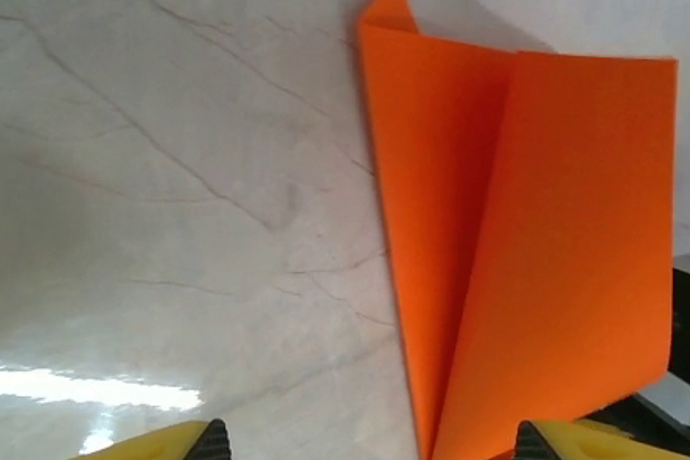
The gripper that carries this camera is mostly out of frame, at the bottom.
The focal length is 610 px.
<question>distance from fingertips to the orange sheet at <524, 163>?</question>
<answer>Looks like 8cm.</answer>
